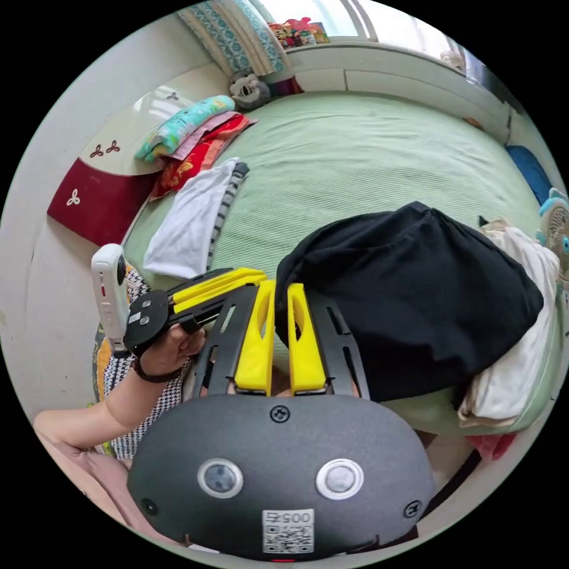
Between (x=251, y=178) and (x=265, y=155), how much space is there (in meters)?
0.120

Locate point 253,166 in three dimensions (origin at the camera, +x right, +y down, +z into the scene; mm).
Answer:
(-96, -359, 407)

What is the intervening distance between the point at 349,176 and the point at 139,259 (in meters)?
0.735

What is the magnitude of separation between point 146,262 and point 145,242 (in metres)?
0.238

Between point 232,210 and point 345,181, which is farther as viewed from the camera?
point 232,210

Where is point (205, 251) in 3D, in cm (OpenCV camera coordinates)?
(-17.2, -8.0, 32.8)

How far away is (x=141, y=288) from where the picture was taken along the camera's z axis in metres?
0.469

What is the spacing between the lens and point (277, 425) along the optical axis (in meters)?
0.041

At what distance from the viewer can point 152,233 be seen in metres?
0.502

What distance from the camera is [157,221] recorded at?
20.44 inches

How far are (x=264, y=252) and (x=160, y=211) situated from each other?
1.961ft

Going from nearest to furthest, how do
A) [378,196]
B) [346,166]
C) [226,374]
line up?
[226,374] < [378,196] < [346,166]

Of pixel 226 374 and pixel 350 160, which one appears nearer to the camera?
pixel 226 374

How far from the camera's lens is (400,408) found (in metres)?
0.161

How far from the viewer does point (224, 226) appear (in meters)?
0.359

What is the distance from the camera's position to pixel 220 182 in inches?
13.53

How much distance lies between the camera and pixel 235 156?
0.489 meters

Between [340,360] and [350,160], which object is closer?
[340,360]

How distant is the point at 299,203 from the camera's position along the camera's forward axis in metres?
0.315

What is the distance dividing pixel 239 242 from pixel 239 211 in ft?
0.282

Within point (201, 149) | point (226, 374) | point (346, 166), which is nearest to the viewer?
point (226, 374)

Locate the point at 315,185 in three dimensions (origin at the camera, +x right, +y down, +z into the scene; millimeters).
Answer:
(63, -222, 316)
